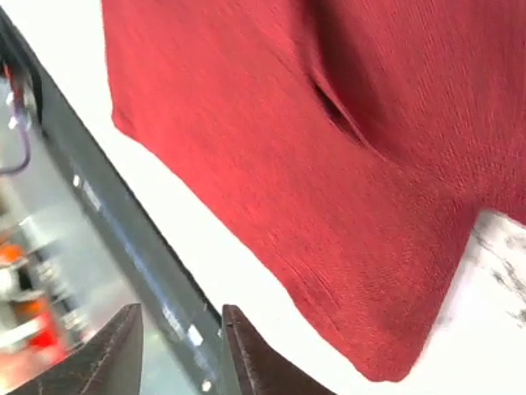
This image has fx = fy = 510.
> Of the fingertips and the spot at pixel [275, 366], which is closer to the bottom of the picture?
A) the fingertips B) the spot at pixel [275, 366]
B)
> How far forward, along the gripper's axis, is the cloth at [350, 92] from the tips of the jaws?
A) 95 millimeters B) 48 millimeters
B)
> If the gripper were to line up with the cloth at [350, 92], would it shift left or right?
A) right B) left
A)
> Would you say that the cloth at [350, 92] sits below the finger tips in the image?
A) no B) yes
A)
